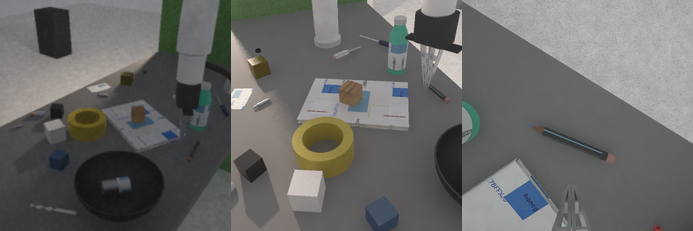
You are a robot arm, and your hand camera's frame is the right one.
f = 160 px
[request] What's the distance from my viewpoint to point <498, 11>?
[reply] 27.6 inches
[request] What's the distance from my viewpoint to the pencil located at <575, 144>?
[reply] 7.0 inches
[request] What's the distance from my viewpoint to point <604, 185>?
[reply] 7.8 inches
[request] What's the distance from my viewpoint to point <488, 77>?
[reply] 6.7 inches
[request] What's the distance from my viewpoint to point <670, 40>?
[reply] 30.3 inches
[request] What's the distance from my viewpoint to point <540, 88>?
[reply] 6.9 inches
